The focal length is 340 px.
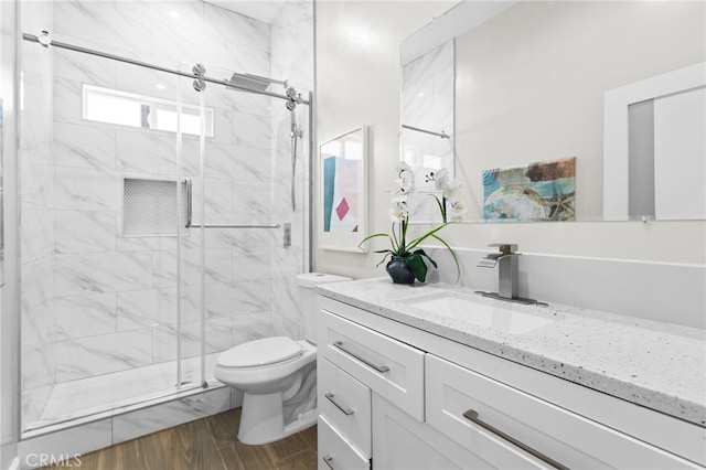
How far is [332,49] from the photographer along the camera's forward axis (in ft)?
7.14

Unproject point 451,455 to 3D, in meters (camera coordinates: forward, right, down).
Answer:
(0.80, 0.23, 0.51)

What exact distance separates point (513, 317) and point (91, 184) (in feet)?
9.02

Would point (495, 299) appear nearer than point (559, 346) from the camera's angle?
No

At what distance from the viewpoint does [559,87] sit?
1.09m

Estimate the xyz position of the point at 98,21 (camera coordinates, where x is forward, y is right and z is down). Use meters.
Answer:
(2.44, -1.80, -1.51)

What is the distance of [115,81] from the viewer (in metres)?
2.46

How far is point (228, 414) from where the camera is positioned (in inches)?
83.7

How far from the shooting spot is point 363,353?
1.10 meters

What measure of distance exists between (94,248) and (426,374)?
2.54m

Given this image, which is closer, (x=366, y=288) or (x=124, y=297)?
(x=366, y=288)

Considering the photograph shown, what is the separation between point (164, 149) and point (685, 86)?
2.89 meters

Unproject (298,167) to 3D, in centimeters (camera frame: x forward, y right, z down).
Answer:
(251, -40, -49)

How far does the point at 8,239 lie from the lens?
4.90ft

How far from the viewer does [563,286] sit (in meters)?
1.05

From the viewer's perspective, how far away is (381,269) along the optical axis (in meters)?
1.81

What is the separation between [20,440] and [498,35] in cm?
273

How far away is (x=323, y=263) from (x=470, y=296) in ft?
4.09

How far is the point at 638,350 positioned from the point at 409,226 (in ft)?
3.45

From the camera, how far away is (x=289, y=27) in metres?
2.71

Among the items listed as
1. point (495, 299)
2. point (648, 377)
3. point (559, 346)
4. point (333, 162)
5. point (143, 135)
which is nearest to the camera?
point (648, 377)

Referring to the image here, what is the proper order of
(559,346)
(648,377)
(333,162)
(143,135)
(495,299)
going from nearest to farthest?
(648,377)
(559,346)
(495,299)
(333,162)
(143,135)

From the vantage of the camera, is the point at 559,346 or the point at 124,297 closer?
the point at 559,346
